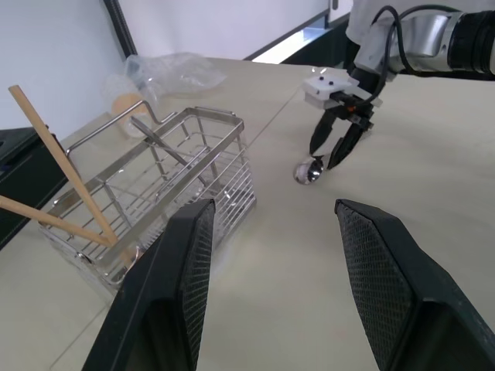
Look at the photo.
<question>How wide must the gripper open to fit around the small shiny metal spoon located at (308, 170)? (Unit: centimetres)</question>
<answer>about 4.2cm</answer>
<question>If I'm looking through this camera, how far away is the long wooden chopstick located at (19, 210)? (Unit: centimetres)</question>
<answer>about 22.4cm</answer>
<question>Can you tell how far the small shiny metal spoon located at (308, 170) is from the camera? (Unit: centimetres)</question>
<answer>about 42.2cm</answer>
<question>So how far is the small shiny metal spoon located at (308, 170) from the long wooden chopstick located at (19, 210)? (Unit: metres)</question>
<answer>about 0.323m</answer>
